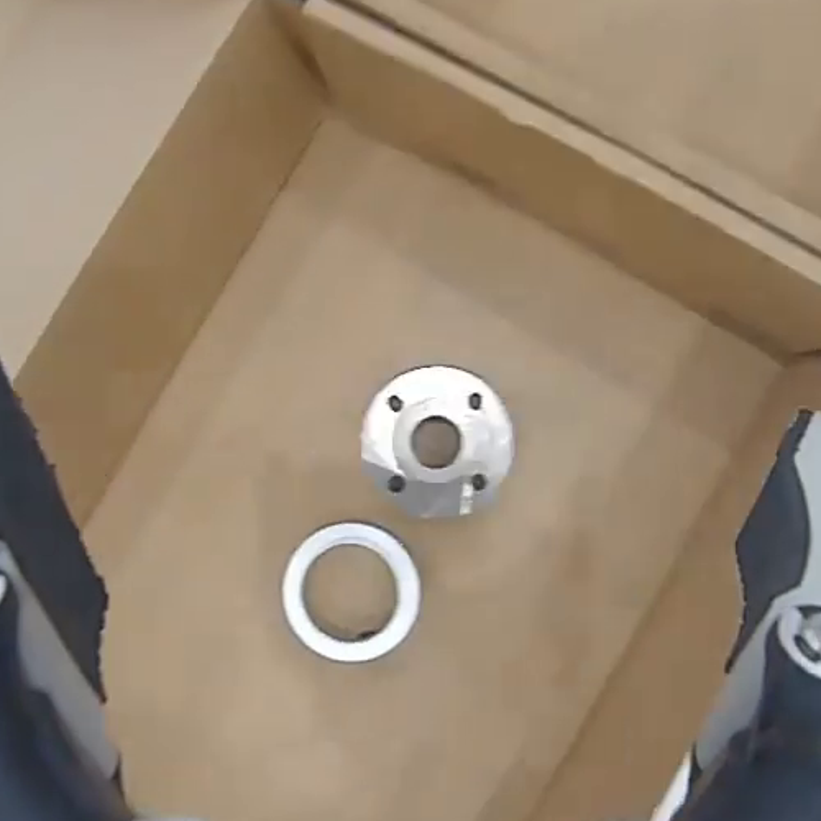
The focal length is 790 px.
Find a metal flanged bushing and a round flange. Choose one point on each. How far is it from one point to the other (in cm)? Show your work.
Metal flanged bushing: at (439, 434), depth: about 29.0 cm
Round flange: at (335, 536), depth: about 28.4 cm
Gap in the image plane: about 5.2 cm
Depth gap = 29.0 - 28.4 = 0.6 cm
Total distance = sqrt(gap in the image plane^2 + depth gap^2) = sqrt(5.2^2 + 0.6^2) = 5.2 cm
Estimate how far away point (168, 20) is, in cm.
26.7
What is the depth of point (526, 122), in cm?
24.0
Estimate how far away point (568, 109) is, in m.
0.239
